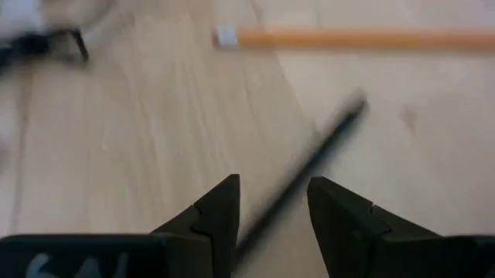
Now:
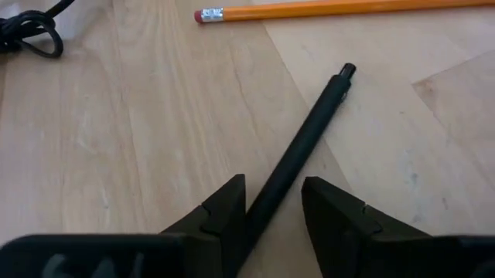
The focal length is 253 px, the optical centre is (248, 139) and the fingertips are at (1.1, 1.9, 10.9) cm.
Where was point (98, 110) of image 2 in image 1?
[121, 117]
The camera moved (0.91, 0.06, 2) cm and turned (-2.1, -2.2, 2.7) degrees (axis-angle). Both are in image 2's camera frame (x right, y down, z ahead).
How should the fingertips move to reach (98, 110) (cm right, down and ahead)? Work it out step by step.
Same point in image 1: (121, 117)
Lens distortion: small
With the camera's turn undone = (121, 117) rotated by (2.1, 2.2, -2.7) degrees = (131, 114)
Parallax in x = 131 − 98 = 33 px
Pixels from centre = 131 − 248 = -117 px
Depth = (focal length × move right − pixels from centre × move ahead) / parallax = (253 × 0.91 − (-117) × 2) / 33 = (230.23 − (-234)) / 33 = 464.23 / 33 = 14.1 cm
Right of the camera ≈ -8.5 cm
Down from the camera ≈ -1.7 cm
From the fingertips = (right, down, depth) − fingertips = (-8.5, -1.7, 14.1) − (1.1, 1.9, 10.9) = (-9.6, -3.6, 3.2) cm
If I closed now, would that point be between the fingertips? no
